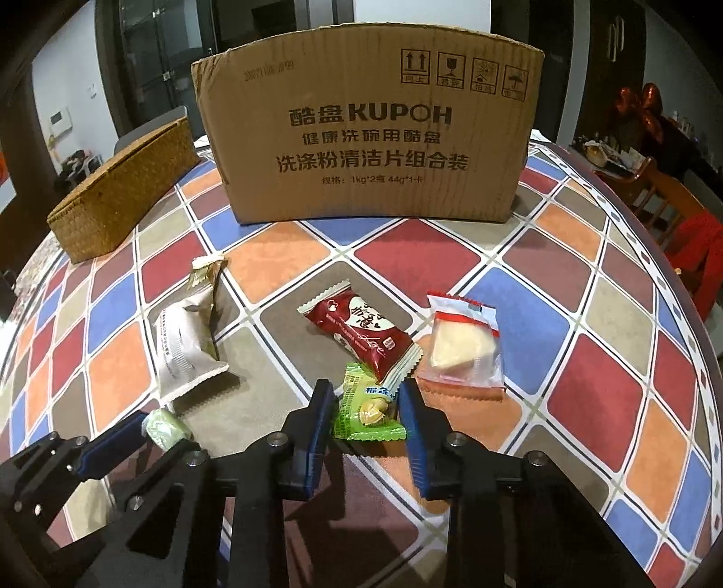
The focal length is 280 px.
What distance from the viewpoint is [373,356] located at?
0.123 meters

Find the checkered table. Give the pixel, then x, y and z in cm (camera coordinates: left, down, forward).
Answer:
(533,267), at (-12.3, -3.2, 17.7)

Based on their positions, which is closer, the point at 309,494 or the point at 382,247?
the point at 309,494

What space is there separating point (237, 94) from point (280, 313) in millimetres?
149

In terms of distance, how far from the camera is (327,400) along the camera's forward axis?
105mm

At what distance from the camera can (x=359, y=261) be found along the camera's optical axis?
0.184 metres

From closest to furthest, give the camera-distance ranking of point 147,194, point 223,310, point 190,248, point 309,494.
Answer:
point 309,494
point 223,310
point 190,248
point 147,194

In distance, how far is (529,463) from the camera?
6.4cm

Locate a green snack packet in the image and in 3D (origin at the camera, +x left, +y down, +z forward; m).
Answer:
(366, 410), at (0.000, 0.041, 0.111)

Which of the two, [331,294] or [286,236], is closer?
[331,294]

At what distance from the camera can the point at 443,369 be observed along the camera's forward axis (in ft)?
0.415

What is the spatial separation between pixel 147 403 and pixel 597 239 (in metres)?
0.394

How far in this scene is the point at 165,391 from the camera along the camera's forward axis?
117 mm

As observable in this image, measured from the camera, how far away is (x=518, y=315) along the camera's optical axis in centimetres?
15.2

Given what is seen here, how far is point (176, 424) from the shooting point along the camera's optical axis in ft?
0.363

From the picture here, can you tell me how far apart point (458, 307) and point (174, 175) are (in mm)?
442

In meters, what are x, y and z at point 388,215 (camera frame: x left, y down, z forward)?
(-0.018, -0.076, 0.211)

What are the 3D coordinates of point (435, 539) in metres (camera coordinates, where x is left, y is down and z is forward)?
(-0.029, 0.095, 0.085)

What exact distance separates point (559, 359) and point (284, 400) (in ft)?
0.502
